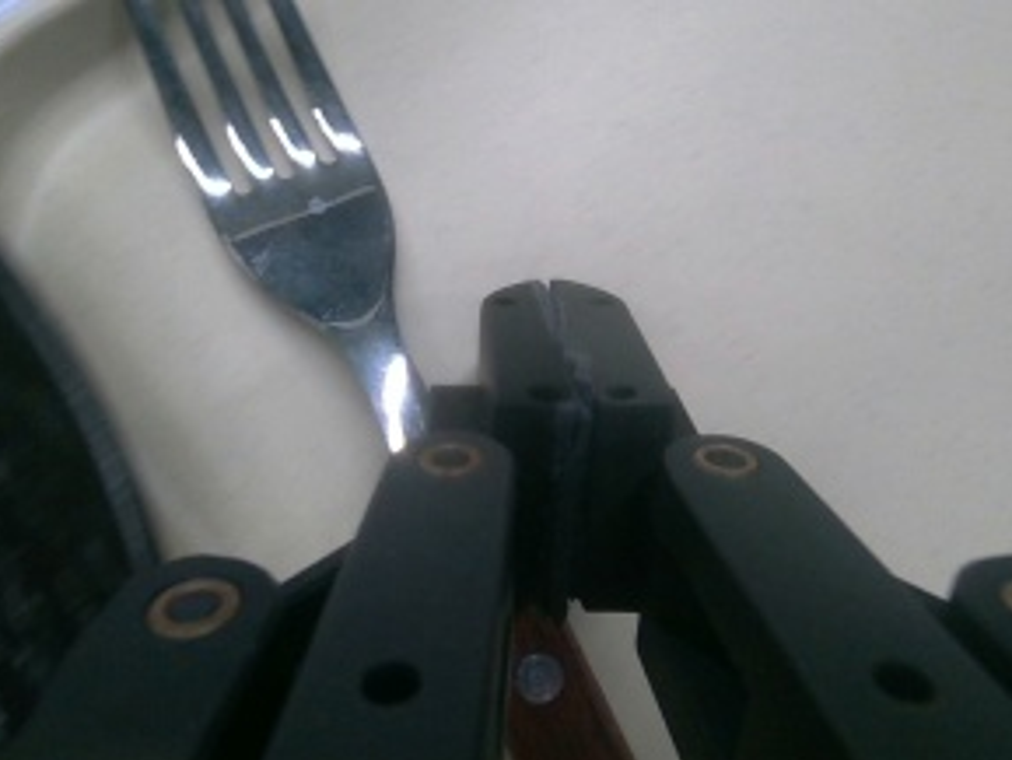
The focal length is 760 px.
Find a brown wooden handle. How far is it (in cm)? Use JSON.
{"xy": [569, 747], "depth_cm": 9.5}
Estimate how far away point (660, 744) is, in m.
0.108
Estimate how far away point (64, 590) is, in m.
0.085
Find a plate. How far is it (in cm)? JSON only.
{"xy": [898, 204], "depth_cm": 12.3}
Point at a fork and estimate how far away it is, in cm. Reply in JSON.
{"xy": [306, 225], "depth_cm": 11.1}
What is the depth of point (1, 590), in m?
0.086
